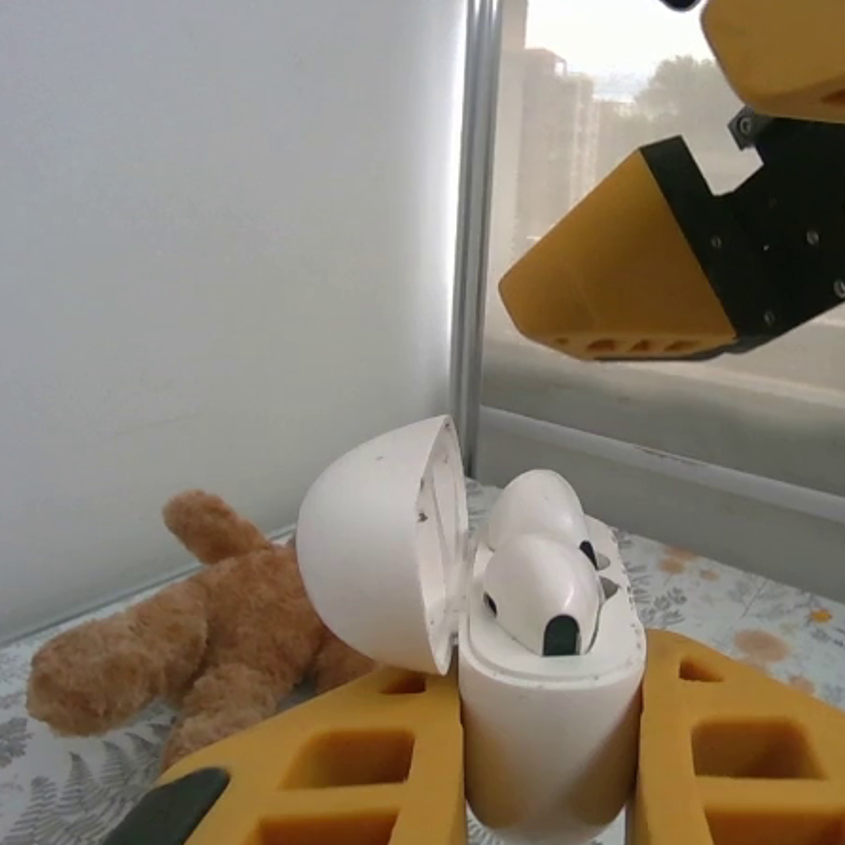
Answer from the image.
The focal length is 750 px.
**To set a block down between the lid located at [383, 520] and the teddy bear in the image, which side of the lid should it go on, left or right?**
Left.

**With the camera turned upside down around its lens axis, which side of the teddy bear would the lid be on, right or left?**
Left.

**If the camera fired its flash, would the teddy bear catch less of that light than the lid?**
Yes.

